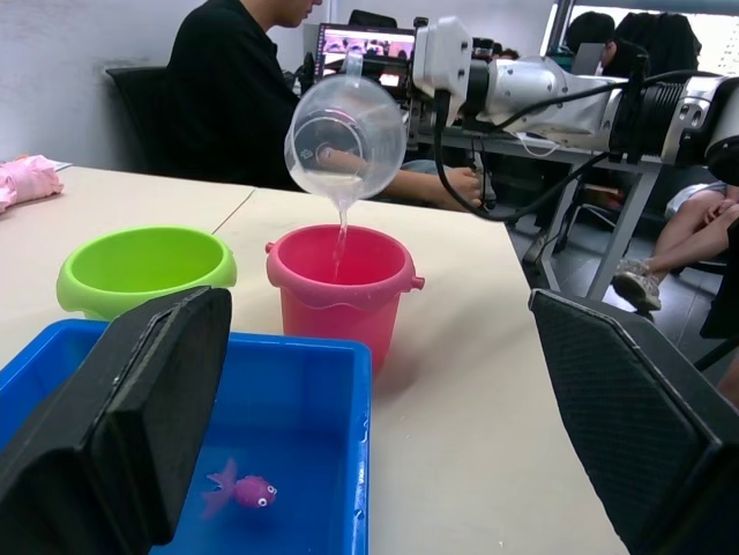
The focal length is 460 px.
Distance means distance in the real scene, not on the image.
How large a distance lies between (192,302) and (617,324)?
0.073 meters

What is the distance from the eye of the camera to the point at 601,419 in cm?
7.5

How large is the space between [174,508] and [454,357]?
1.169 ft

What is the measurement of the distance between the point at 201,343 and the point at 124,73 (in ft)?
3.394

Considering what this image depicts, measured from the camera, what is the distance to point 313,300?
0.319 meters

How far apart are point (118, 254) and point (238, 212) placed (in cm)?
31.2

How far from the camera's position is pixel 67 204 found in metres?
0.649

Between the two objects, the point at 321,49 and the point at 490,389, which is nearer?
the point at 490,389

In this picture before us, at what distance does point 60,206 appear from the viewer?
0.639 meters

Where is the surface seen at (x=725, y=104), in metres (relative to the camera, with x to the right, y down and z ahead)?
(0.272, -0.129, 0.332)

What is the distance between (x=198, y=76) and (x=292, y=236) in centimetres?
72.3

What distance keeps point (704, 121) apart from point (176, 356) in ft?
1.370

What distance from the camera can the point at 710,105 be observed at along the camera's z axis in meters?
0.336

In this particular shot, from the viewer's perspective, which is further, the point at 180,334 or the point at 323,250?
the point at 323,250

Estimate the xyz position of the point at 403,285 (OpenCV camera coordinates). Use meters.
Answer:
(0.029, 0.006, 0.337)

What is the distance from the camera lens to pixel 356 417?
0.231 m

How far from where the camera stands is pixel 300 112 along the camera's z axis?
0.361 meters

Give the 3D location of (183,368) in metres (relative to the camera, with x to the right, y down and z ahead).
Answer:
(-0.029, 0.014, 0.071)

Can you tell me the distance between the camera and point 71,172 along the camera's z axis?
749 mm

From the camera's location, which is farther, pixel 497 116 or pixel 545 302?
pixel 497 116

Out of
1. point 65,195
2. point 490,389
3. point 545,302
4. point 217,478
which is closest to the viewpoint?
point 545,302

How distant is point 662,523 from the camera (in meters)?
0.063

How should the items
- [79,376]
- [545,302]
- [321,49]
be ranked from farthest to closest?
[321,49] > [545,302] > [79,376]
